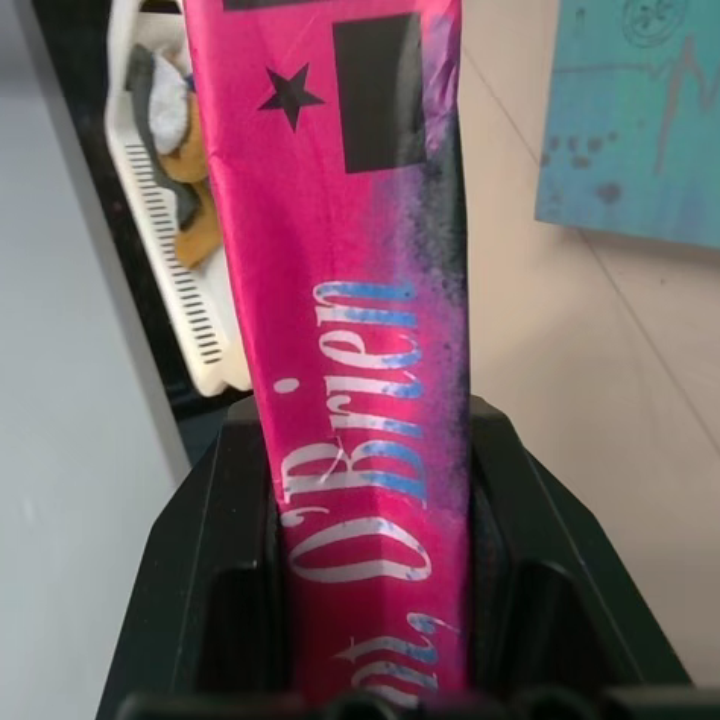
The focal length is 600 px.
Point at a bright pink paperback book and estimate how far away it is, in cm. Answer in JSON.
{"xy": [350, 304], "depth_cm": 6.1}
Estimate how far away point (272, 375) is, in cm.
6.2
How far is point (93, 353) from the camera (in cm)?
71.7
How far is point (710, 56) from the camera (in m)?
0.224
